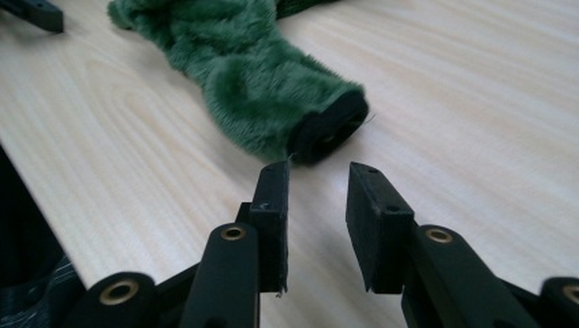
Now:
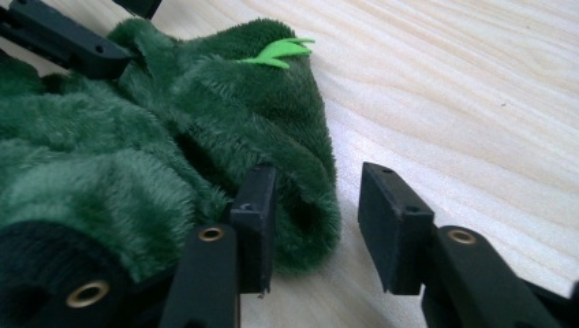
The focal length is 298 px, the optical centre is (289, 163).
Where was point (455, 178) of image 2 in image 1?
out of view
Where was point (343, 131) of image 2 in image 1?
out of view
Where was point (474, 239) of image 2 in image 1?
on the gripper
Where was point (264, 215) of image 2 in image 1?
on the gripper
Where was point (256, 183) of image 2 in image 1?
on the gripper
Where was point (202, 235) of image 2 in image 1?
on the gripper
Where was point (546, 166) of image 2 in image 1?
out of view
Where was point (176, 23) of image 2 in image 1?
out of view
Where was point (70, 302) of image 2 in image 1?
on the gripper
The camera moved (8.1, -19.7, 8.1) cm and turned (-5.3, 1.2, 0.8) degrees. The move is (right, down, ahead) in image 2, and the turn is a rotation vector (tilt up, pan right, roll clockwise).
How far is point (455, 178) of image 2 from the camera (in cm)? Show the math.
Same point in image 1: out of view, so can't triangulate
Depth ≈ 12.4 cm
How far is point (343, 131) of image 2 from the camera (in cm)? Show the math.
Same point in image 1: out of view, so can't triangulate
Depth ≈ 13.8 cm
